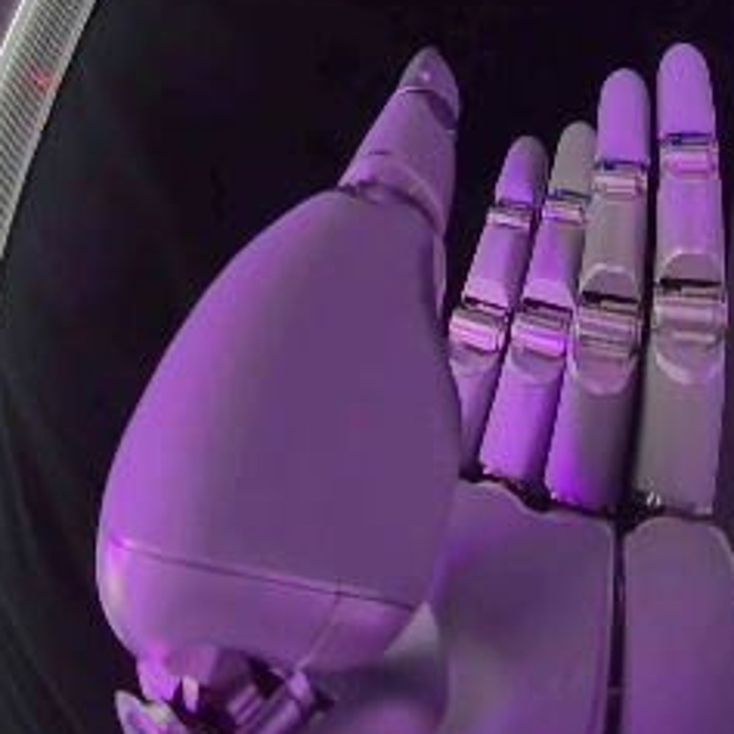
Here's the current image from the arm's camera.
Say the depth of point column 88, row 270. around 84.9 cm
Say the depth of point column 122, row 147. around 82.3 cm
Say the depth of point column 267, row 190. around 67.4 cm
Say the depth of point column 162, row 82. around 78.3 cm
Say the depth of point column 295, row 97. around 65.8 cm
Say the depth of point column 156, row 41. around 80.0 cm
